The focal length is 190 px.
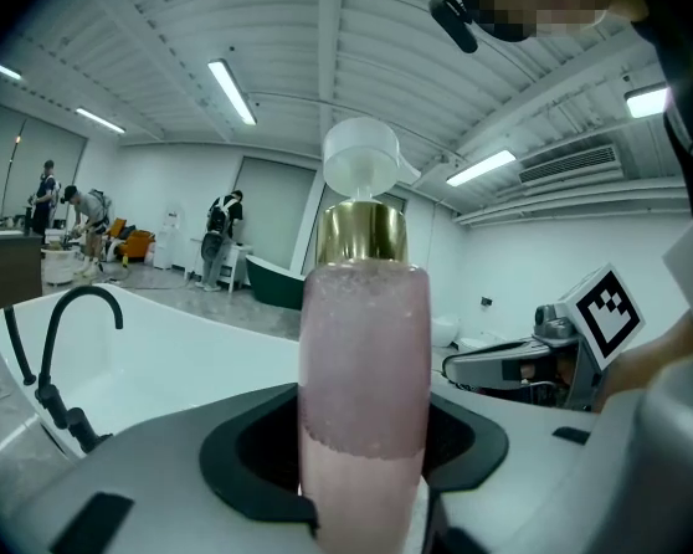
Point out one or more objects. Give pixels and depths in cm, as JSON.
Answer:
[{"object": "pink pump bottle", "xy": [366, 391], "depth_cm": 6.6}]

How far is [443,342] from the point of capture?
3.053 metres

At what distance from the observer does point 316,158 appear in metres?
3.101

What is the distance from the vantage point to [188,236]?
122.32 inches

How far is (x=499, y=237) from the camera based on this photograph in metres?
2.734

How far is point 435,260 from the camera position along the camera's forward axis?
365.2 cm

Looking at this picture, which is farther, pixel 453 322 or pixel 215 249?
pixel 453 322

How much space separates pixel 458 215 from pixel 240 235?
14.548 ft

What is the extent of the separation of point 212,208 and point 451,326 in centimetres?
437.0

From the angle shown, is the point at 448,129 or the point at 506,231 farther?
the point at 506,231

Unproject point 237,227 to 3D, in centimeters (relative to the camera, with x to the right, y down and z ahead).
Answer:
(-209.8, -96.6, 331.8)

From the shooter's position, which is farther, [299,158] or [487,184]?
[299,158]

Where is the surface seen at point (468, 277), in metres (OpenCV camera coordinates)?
(2.428, -0.010, 3.323)

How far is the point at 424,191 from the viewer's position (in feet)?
10.747

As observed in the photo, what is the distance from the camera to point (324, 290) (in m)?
0.077

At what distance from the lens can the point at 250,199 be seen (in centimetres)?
328.5

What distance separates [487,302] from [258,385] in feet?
11.099

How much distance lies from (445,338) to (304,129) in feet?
14.058
